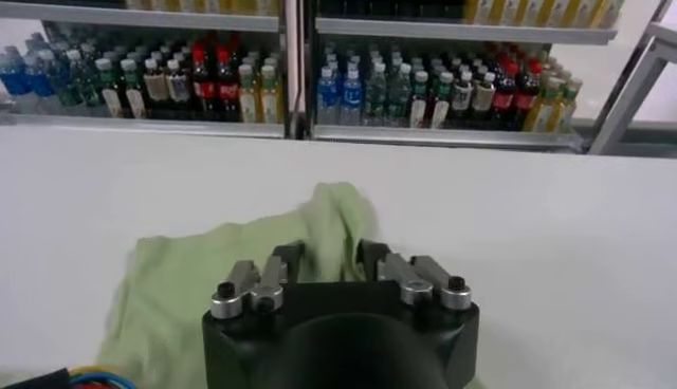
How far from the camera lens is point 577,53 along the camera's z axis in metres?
1.135
